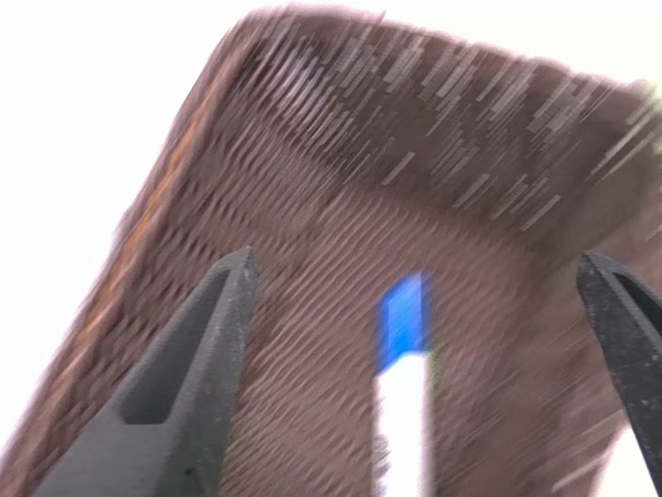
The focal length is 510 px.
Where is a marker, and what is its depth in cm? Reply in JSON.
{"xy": [402, 440], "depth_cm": 25.5}
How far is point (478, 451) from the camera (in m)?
0.232
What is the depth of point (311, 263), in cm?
29.2
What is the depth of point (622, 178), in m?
0.184
